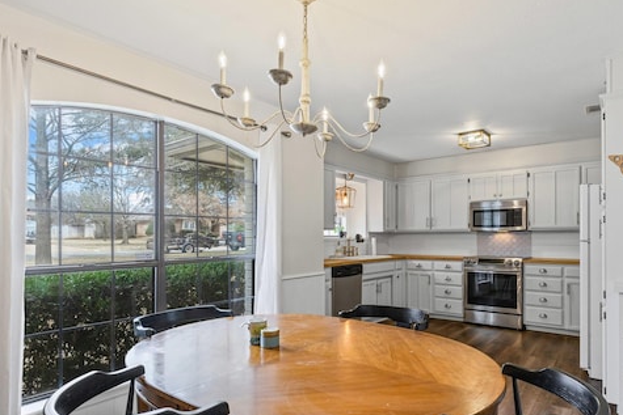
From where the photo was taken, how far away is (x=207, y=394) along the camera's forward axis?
1245 millimetres

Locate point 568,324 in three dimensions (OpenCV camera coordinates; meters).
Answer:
(3.09, 1.40, 4.35)

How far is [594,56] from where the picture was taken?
100 inches

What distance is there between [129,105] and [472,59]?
232 centimetres

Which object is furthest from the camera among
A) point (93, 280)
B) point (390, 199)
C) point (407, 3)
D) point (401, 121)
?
point (390, 199)

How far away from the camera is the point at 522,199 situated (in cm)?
501

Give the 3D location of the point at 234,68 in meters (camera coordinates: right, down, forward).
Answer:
(-0.54, -0.99, 2.94)

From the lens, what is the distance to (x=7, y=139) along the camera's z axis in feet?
6.97

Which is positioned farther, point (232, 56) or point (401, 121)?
point (401, 121)

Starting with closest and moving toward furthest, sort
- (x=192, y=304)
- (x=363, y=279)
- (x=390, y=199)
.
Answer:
(x=192, y=304) < (x=363, y=279) < (x=390, y=199)

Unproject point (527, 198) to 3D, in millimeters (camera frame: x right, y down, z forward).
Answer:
(2898, -119, 4992)

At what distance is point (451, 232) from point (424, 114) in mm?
2630

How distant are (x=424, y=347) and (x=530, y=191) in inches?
166

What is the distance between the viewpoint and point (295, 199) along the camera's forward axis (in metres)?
3.78

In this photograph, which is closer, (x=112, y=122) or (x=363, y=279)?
(x=112, y=122)

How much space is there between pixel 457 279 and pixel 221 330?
4145 millimetres

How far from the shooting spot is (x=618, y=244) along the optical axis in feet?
7.96

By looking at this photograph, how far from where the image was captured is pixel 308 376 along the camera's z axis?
4.46 feet

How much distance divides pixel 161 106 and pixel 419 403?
102 inches

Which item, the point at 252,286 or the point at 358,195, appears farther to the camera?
the point at 358,195

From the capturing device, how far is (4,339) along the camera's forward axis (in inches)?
79.6

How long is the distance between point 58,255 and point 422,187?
4836mm

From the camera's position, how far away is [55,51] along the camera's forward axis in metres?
2.43
